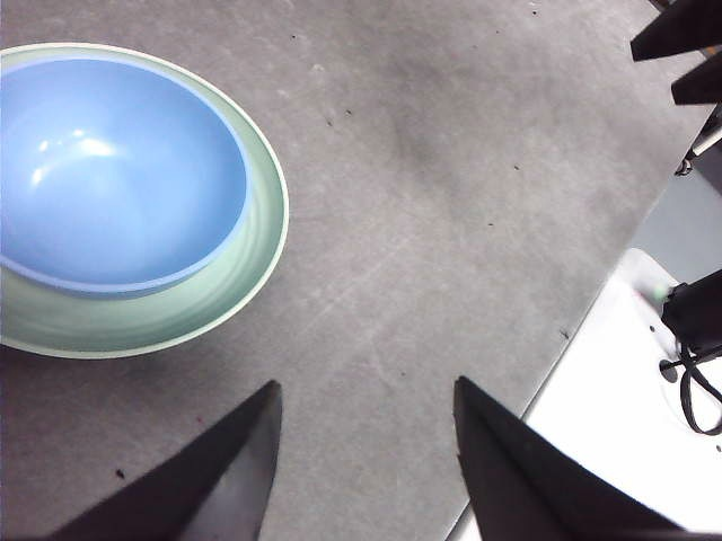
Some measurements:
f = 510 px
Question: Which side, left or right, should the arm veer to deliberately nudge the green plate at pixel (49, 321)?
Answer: left

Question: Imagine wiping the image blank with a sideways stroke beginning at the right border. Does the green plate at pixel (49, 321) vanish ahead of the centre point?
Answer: no

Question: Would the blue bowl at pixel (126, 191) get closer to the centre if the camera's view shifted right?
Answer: no

